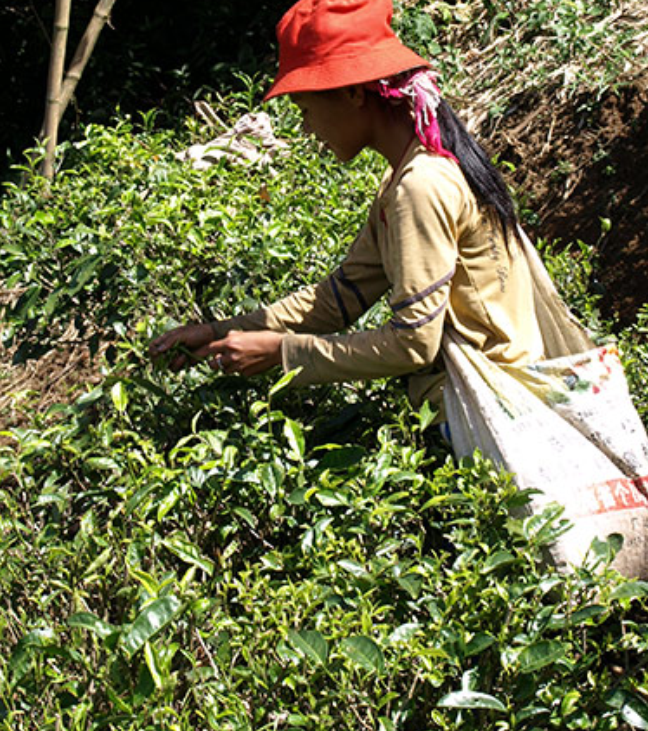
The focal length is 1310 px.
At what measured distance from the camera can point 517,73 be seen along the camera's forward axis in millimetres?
5225

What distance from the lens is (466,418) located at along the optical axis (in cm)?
235

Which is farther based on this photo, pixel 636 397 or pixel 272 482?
pixel 636 397

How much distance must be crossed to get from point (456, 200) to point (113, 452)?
76 cm

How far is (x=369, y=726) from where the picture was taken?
1.84 metres

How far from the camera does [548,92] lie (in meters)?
4.96

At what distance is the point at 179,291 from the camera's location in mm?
2893

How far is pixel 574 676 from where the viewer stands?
6.44ft

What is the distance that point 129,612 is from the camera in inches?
78.9

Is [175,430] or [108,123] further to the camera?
[108,123]

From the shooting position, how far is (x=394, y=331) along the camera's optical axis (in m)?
2.31

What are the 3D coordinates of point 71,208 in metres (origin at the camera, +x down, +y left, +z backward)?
(-0.39, 0.63, -3.25)

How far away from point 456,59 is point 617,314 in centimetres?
200

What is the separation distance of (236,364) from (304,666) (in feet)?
2.52

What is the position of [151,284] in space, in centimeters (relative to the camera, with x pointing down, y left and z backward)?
(-18, 39, -293)

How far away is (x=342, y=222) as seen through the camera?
3376mm

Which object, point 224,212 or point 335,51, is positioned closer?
point 335,51

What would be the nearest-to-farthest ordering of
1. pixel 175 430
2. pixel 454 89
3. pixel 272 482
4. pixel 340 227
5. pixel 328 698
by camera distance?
pixel 328 698 < pixel 272 482 < pixel 175 430 < pixel 340 227 < pixel 454 89

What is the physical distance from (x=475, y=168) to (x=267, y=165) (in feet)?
6.02

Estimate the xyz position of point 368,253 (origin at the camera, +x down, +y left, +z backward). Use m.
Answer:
(-0.23, -0.09, -2.64)

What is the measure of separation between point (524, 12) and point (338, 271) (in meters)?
3.41

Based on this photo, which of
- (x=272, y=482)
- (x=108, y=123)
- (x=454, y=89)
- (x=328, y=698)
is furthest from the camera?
(x=108, y=123)

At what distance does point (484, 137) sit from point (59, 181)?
174 cm
